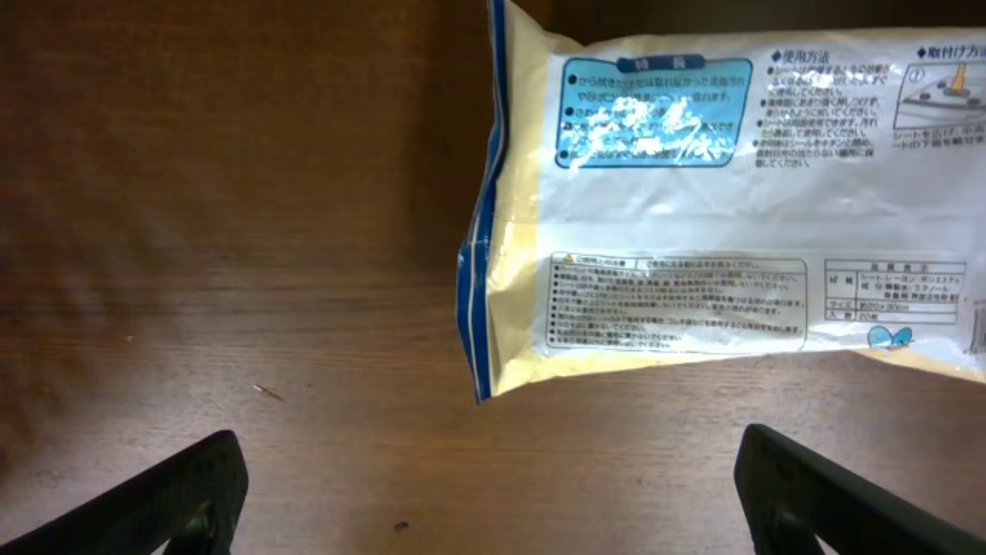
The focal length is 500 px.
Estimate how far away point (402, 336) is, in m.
0.226
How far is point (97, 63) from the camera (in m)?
0.185
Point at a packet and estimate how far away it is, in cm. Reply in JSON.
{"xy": [731, 207], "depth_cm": 16.5}
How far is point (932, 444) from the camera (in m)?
0.245
